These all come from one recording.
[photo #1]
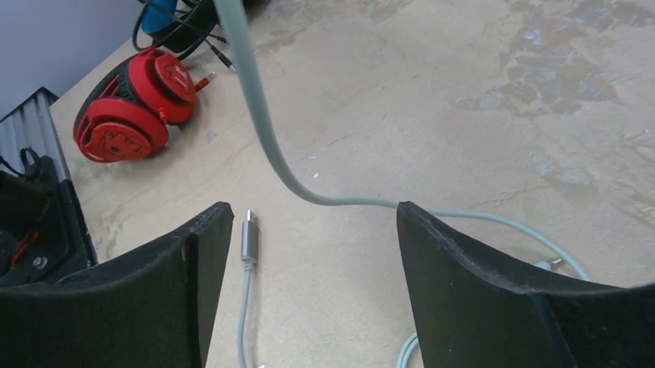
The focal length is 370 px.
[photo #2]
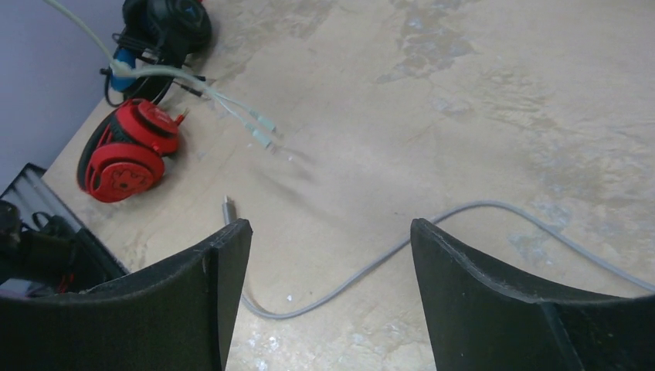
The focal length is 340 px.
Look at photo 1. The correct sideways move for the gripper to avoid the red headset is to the right.
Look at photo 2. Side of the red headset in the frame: left.
